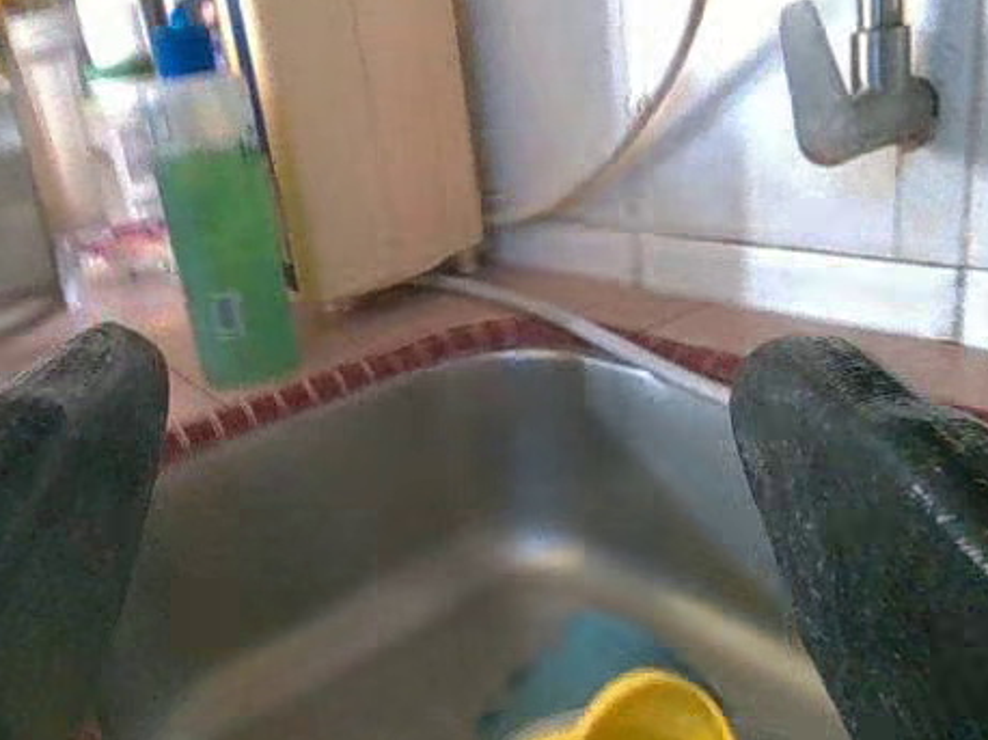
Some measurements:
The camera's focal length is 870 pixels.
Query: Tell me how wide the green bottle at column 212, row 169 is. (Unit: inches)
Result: 2.3 in
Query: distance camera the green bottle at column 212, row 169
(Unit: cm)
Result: 45.9 cm
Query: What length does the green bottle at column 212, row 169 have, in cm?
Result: 19.7 cm
